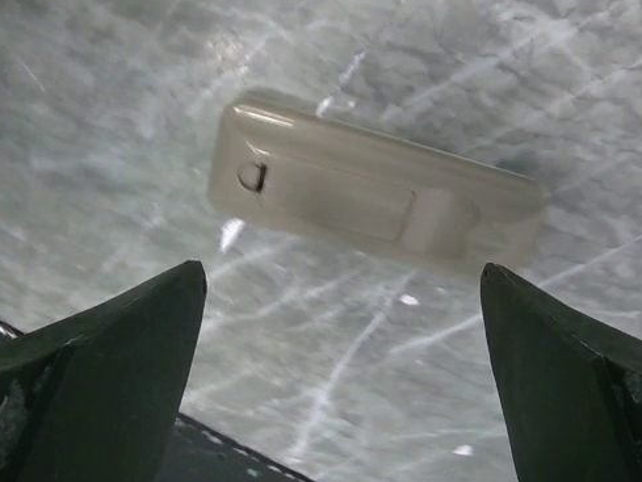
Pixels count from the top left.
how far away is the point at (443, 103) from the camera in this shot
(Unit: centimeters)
approximately 20 cm

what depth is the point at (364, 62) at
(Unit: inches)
approximately 8 in

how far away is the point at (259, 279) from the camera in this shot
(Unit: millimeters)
approximately 246 mm

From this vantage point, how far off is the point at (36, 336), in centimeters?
approximately 10 cm

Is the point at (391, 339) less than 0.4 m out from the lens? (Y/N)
Y

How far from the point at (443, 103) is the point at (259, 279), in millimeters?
approximately 116 mm

